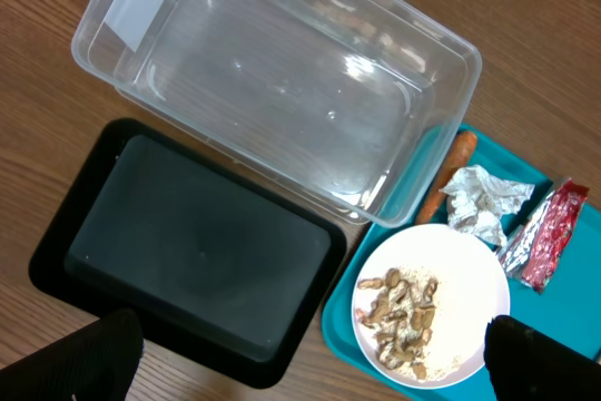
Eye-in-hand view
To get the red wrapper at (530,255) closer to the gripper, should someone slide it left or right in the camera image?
Left.
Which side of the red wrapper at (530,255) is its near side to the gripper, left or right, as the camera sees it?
Left.
